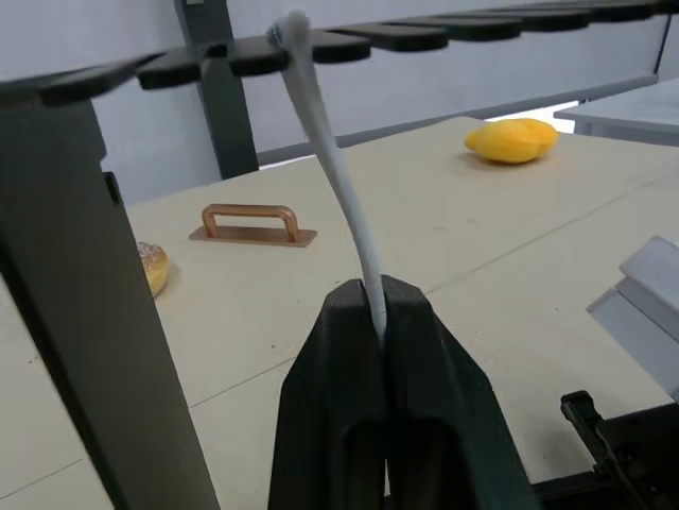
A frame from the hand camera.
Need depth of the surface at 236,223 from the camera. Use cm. I'd estimate 45.1 cm.
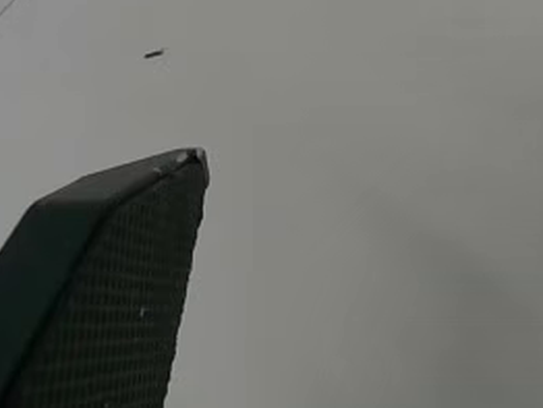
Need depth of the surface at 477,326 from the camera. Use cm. I'd estimate 14.8 cm.
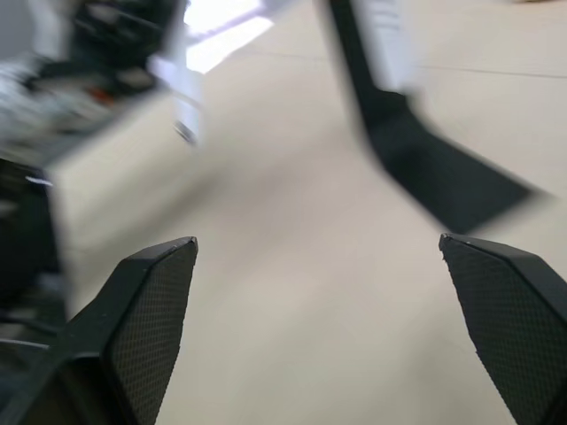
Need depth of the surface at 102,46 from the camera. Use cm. I'd estimate 20.1 cm.
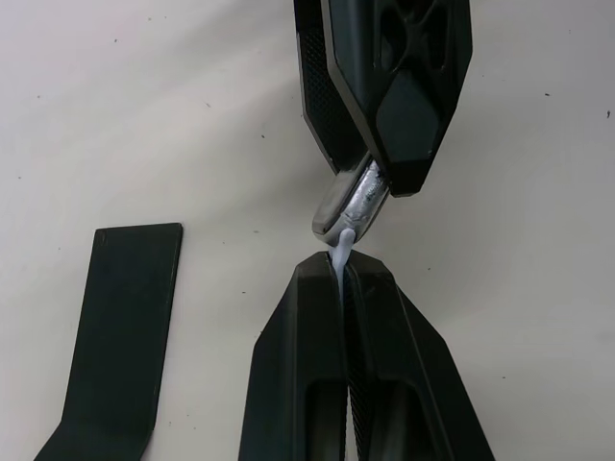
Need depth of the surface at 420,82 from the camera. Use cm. I'd estimate 7.5 cm.
